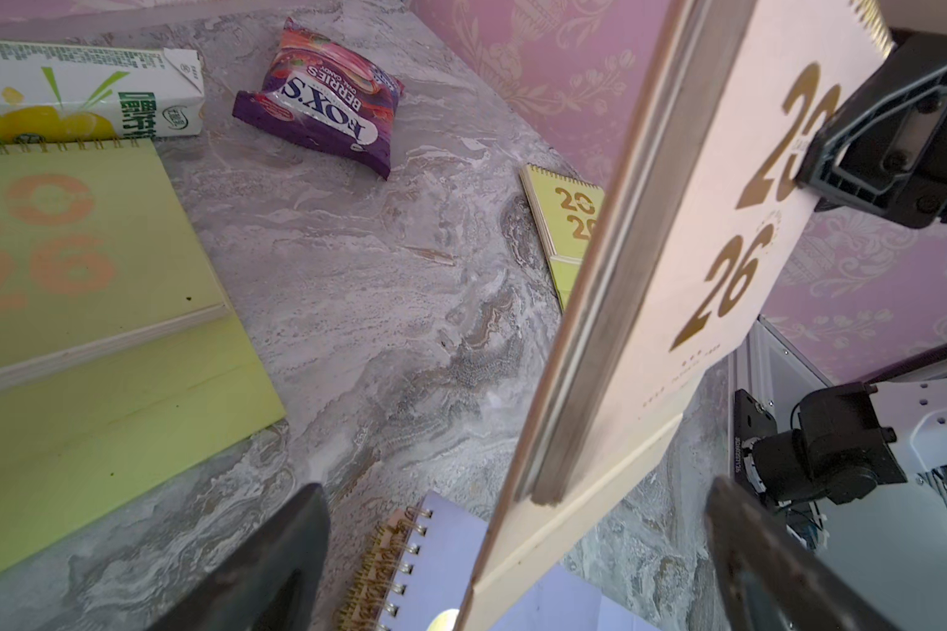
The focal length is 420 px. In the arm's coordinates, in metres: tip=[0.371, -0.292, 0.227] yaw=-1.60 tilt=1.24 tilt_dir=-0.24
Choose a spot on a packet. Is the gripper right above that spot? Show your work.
Packet: pixel (321, 91)
Where the gripper would land: (504, 505)
Offset right in the image ~ -0.107 m
Offset up in the image ~ 0.330 m
Image right, in the arm's axes = (cos(yaw), sin(yaw)) = (cos(-1.60), sin(-1.60)) = (-0.029, -1.000)
Image up, in the arm's axes = (-sin(yaw), cos(yaw)) = (1.000, -0.029)
Move = offset right * image right + offset up * image up = -0.107 * (-0.029, -1.000) + 0.330 * (1.000, -0.029) = (0.333, 0.097) m
Goal = tip + move = (0.371, -0.292) + (0.333, 0.097) = (0.704, -0.195) m
Length of the move = sqrt(0.333**2 + 0.097**2) = 0.347 m
Lined up (within 0.02 m)? 0.347 >= 0.02, so no
